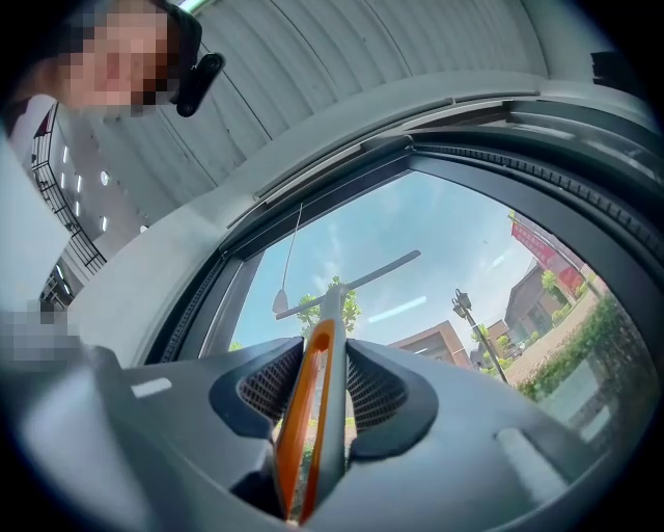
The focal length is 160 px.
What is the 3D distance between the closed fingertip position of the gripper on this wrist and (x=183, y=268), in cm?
60.3

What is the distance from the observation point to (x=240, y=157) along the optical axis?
3.841 ft

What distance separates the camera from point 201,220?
0.579 meters

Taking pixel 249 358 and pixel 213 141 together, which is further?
pixel 213 141

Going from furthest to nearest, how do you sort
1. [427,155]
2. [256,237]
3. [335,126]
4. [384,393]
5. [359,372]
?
[335,126] → [256,237] → [427,155] → [359,372] → [384,393]

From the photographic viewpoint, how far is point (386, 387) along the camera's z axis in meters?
0.063

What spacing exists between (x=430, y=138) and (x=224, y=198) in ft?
3.264

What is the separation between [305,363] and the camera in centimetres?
9.7

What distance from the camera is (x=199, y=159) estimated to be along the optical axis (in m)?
1.094

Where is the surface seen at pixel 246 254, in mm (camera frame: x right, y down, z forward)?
(-345, -33, 612)

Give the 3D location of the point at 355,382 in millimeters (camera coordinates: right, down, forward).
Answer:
(18, 80, 87)

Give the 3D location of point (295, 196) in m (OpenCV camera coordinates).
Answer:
(-0.111, -0.215, 0.491)

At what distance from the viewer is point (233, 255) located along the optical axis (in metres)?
0.598

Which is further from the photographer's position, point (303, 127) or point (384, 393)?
point (303, 127)

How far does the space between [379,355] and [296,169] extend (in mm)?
1255

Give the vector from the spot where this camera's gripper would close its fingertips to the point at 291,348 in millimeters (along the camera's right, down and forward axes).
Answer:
(-17, 3, -14)

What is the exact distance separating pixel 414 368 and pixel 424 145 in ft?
1.671

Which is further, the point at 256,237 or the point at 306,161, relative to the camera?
the point at 306,161

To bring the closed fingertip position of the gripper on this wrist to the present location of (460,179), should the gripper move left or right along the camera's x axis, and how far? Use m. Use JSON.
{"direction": "right", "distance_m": 0.304}

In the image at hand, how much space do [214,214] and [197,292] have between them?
1.462ft

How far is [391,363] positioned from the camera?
69 mm

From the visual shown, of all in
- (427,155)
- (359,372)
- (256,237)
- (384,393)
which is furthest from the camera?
(256,237)

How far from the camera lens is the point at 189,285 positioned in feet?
1.390

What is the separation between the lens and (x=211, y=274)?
1.588ft

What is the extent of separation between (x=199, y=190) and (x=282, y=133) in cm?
106.1

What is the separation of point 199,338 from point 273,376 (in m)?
0.452

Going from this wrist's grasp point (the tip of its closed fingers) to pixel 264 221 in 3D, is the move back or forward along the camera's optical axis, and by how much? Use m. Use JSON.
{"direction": "forward", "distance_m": 0.422}
